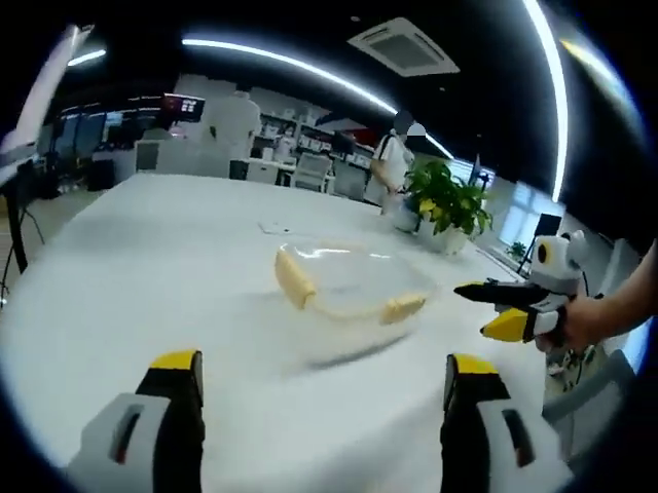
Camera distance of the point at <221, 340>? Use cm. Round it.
Approx. 17 centimetres.
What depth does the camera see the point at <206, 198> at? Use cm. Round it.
Approx. 52 centimetres.
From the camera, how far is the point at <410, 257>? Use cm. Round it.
Approx. 56 centimetres.
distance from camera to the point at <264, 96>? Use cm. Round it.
Approx. 410 centimetres.
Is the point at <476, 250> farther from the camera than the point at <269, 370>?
Yes.
